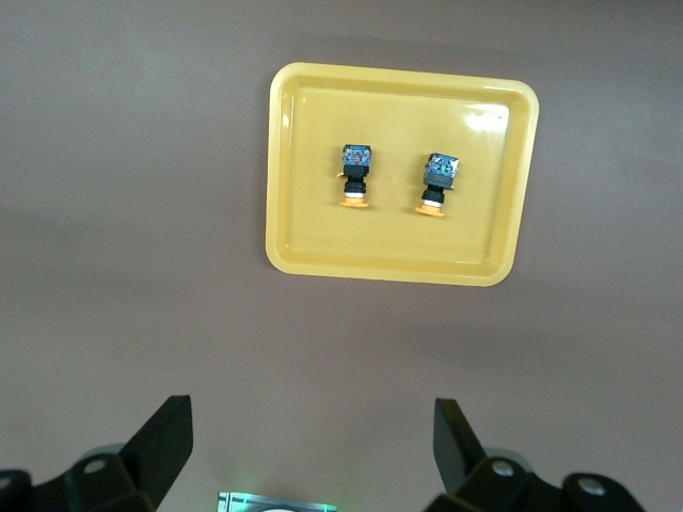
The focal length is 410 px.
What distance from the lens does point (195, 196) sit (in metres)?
0.557

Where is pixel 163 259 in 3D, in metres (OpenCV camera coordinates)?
(-0.253, 0.003, 0.576)

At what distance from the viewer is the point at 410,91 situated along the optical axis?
20.48 inches

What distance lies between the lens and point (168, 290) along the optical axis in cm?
58.7

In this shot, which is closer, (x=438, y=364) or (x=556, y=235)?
(x=556, y=235)

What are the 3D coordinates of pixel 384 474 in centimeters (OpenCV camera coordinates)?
(6.5, 34.9, 66.1)

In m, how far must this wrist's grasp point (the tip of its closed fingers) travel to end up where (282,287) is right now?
0.431

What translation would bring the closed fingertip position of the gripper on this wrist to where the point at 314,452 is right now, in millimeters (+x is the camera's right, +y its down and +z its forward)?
(-37, 249, 487)

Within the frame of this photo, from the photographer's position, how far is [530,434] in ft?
2.117

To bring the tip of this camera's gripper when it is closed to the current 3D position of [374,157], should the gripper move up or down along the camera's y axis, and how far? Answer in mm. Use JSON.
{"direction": "up", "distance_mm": 193}

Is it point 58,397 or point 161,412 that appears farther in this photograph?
point 58,397

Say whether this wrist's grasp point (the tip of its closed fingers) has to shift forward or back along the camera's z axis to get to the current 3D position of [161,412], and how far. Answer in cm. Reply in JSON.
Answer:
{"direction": "back", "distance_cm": 3.0}

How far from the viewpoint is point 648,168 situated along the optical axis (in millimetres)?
552

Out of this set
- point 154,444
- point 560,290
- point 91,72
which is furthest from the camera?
point 560,290

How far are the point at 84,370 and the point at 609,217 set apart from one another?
31.20 inches

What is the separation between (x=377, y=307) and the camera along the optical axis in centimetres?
59.5

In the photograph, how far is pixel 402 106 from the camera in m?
0.532

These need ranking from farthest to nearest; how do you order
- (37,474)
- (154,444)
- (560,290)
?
(37,474), (560,290), (154,444)

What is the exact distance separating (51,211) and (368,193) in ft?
1.424

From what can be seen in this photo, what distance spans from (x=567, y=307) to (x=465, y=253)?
17.4 centimetres

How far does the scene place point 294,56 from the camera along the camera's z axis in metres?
0.517

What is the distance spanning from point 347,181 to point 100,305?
0.397m

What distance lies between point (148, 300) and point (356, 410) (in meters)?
0.349

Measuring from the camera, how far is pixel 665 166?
0.551 meters

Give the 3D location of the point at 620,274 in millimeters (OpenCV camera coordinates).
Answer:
(396, 24, 586)

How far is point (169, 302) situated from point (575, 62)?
2.079ft
